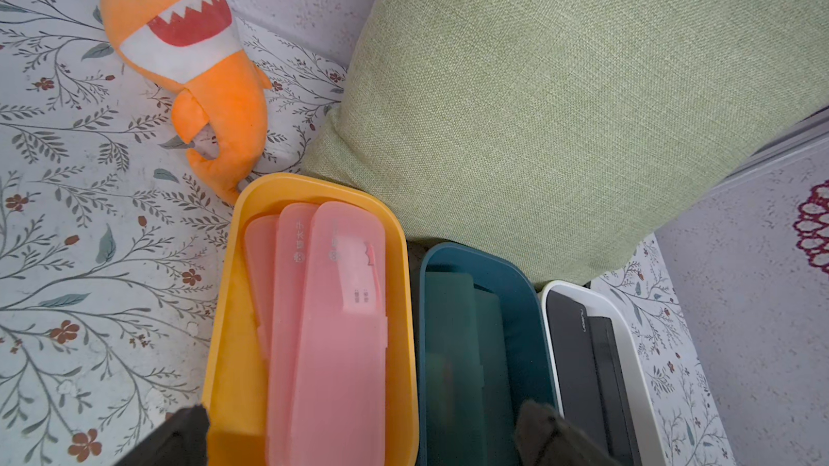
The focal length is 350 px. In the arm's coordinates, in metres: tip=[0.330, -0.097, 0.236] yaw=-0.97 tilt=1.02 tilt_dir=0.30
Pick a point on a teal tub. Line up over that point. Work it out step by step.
Teal tub: pixel (476, 258)
Where the gripper would land: (248, 424)
Offset right in the image ~ 0.209 m
Offset up in the image ~ 0.150 m
Image right, in the arm's axes = (cos(yaw), sin(yaw)) = (cos(-0.97), sin(-0.97)) = (0.565, -0.825)
Image up, in the arm's axes = (-sin(yaw), cos(yaw)) = (0.825, 0.565)
Move = offset right * image right + offset up * image up = 0.209 * (0.565, -0.825) + 0.150 * (0.825, 0.565) = (0.242, -0.088) m
New position = tip + move = (0.330, -0.097) + (0.242, -0.088) = (0.572, -0.185) m
Distance to move = sqrt(0.242**2 + (-0.088)**2) = 0.258 m
Lined up before the move (within 0.02 m)? 0.258 >= 0.02, so no
